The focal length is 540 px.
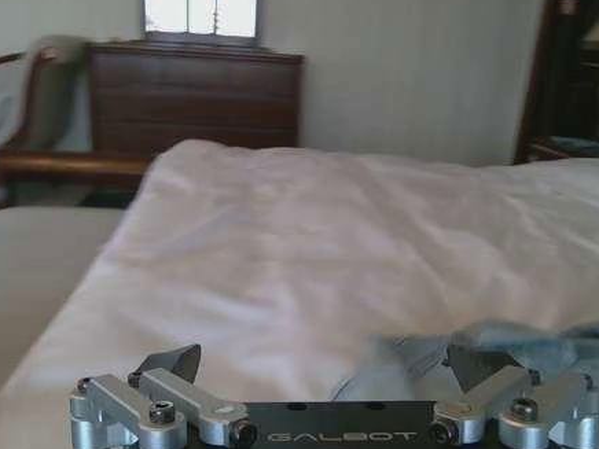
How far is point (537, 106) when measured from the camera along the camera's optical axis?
3.625 m

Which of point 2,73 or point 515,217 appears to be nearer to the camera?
point 515,217

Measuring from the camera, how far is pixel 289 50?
344.0 centimetres

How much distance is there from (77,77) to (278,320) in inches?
114.11

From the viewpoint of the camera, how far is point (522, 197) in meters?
1.320

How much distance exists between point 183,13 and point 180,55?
51.7cm

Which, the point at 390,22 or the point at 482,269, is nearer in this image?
the point at 482,269

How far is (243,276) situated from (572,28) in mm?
3542

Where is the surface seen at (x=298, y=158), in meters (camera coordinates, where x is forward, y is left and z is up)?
(1.428, 0.002, 0.173)

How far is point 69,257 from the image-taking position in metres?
1.186

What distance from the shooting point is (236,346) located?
0.548m

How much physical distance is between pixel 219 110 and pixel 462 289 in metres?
2.497

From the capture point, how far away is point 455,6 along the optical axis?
348.5cm

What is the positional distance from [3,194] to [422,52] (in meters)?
2.816

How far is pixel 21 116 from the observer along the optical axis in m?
2.644

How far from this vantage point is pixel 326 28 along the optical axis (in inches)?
134.97

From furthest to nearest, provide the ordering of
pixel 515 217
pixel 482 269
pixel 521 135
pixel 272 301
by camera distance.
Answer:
pixel 521 135 → pixel 515 217 → pixel 482 269 → pixel 272 301

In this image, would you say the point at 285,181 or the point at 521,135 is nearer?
the point at 285,181

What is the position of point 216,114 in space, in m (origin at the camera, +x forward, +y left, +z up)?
(3.013, 0.461, 0.610)

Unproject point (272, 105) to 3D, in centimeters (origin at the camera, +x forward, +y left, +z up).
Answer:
(303.9, 14.9, 66.8)

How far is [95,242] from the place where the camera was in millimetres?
1281

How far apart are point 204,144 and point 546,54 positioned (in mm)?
2876

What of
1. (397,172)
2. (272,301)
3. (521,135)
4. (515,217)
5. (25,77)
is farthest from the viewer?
(521,135)
